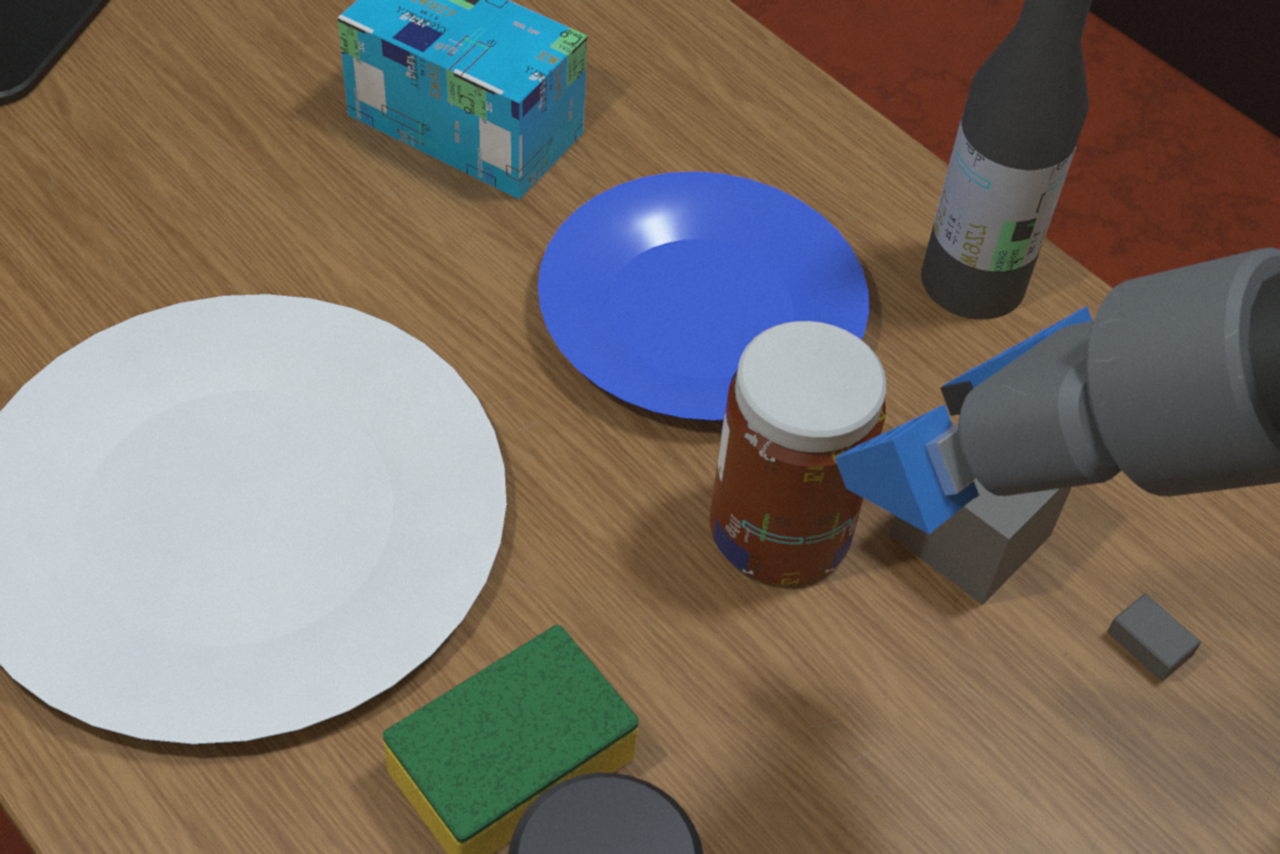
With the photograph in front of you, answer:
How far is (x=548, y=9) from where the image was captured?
1106 millimetres

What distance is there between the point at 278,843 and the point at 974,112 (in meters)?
0.48

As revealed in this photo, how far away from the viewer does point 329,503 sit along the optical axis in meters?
0.86

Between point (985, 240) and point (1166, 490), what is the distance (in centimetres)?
37.0

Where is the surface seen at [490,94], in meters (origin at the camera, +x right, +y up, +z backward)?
(-0.082, 0.183, -0.950)

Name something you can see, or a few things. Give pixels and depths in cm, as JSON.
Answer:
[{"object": "jar", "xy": [793, 450], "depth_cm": 76.6}, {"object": "plate", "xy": [690, 284], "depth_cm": 96.3}]

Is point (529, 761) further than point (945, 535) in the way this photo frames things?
No

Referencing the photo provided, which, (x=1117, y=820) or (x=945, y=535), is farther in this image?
(x=945, y=535)

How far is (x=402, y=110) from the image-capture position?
100.3 cm

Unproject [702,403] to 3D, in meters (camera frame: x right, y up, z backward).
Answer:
(0.032, 0.012, -0.898)

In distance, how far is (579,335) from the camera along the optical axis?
36.34 inches

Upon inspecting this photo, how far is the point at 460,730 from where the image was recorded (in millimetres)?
753

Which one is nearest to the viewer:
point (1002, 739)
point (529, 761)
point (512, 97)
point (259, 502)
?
point (529, 761)

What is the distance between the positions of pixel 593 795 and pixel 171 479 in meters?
0.32

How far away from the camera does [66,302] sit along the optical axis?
0.94 metres

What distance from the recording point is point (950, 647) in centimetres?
83.4

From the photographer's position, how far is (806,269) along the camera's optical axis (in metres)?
0.97

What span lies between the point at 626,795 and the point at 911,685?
21.0 cm
